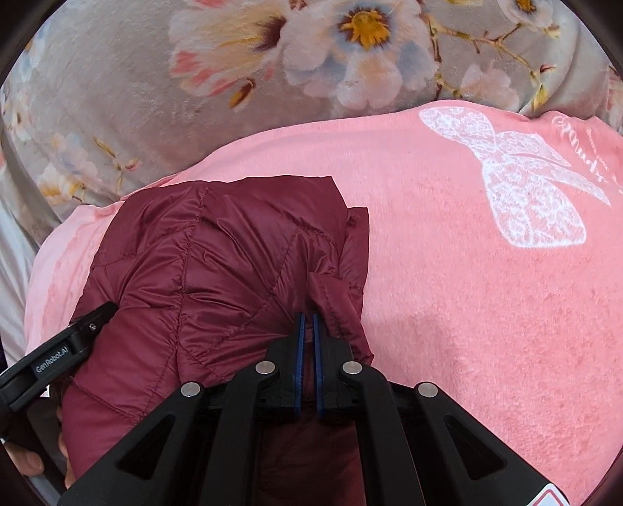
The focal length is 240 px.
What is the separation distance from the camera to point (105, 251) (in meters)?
0.14

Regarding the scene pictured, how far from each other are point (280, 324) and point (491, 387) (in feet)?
0.37

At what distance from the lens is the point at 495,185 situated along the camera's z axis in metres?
0.17

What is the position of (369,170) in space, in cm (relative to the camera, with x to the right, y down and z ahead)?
(5.3, -8.4, 20.8)

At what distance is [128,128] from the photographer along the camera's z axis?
0.873ft

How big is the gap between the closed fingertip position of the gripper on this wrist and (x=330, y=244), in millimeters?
47

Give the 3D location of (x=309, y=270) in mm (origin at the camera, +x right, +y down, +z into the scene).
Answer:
(-2, 5, 127)

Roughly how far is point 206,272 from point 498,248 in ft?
0.60

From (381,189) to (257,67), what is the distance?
240mm

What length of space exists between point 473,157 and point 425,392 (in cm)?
24.9

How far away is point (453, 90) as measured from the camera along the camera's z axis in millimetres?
260

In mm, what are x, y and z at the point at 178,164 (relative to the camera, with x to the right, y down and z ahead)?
(-241, -174, 362)

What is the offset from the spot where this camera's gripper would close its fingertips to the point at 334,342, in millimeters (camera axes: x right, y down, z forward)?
(8, -3, -34)

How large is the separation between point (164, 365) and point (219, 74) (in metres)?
0.34

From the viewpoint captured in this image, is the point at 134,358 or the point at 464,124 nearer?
the point at 134,358

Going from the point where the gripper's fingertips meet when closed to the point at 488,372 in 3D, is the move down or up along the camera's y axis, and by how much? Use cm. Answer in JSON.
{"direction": "down", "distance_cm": 2.0}

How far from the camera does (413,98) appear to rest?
0.936ft

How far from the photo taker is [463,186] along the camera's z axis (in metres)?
0.17

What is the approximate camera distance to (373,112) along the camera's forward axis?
0.31 metres

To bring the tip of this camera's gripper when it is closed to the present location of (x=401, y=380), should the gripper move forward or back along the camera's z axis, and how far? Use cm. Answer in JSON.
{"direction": "back", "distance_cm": 2.6}

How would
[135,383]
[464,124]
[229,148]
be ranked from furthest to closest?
[229,148]
[464,124]
[135,383]

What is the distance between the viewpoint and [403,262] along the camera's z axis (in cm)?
14.6

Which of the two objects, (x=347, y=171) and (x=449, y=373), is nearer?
(x=449, y=373)

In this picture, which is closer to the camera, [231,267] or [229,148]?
[231,267]

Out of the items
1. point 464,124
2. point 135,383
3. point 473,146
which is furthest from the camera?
point 464,124

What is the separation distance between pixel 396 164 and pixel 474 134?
150 mm

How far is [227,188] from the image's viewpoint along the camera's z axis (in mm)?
144
